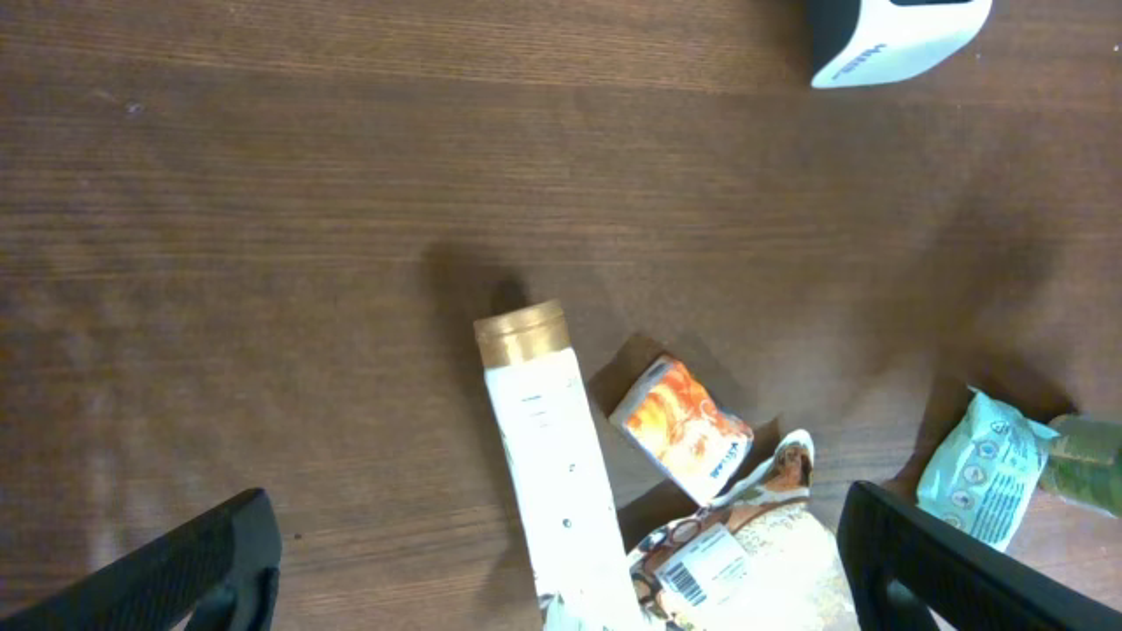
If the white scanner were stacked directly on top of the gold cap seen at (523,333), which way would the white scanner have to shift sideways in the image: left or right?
left

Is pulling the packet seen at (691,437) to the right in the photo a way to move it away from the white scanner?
no

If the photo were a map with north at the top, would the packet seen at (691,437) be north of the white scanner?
no

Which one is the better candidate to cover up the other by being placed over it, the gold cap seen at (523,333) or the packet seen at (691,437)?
the packet

